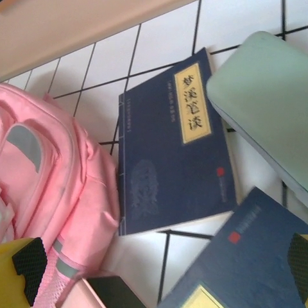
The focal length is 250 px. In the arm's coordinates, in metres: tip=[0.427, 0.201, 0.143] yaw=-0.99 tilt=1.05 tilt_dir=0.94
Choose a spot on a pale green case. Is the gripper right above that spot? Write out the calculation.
Pale green case: at (289, 122)
Going straight down, the gripper lands at: (243, 266)
Error right in the picture ≈ 0.050 m
Error up in the picture ≈ 0.088 m
Picture right, in the arm's axes = (cos(yaw), sin(yaw)) = (cos(-0.99), sin(-0.99)) = (0.549, -0.836)
Picture up, in the arm's axes = (-sin(yaw), cos(yaw)) = (0.836, 0.549)
Move = error right × picture right + error up × picture up = 0.050 × (0.549, -0.836) + 0.088 × (0.836, 0.549) = (0.101, 0.007) m
Goal = tip + move = (0.427, 0.201) + (0.101, 0.007) = (0.528, 0.208) m
Length of the move = √(0.101² + 0.007²) = 0.101 m
Lined up (within 0.02 m)? 0.101 ≥ 0.02, so no
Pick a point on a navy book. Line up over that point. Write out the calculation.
Navy book: at (170, 147)
Going straight down, the gripper lands at: (243, 266)
Error right in the picture ≈ -0.061 m
Error up in the picture ≈ 0.117 m
Picture right, in the arm's axes = (cos(yaw), sin(yaw)) = (cos(-0.99), sin(-0.99)) = (0.549, -0.836)
Picture up, in the arm's axes = (-sin(yaw), cos(yaw)) = (0.836, 0.549)
Move = error right × picture right + error up × picture up = -0.061 × (0.549, -0.836) + 0.117 × (0.836, 0.549) = (0.064, 0.115) m
Goal = tip + move = (0.427, 0.201) + (0.064, 0.115) = (0.491, 0.316) m
Length of the move = √(0.064² + 0.115²) = 0.132 m
Lined up before the move (within 0.02 m)? 0.132 ≥ 0.02, so no
